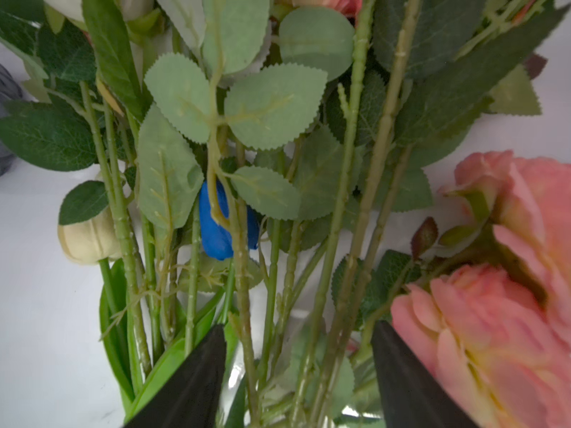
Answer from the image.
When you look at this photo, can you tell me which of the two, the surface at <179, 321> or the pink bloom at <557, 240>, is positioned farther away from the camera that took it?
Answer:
the surface at <179, 321>
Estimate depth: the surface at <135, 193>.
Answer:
~0.133 meters
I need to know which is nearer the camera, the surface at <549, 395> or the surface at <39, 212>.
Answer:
the surface at <549, 395>
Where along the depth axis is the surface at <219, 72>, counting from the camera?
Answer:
~0.080 meters
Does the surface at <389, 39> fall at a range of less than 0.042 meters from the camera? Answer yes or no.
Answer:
no
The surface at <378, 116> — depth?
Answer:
~0.094 meters
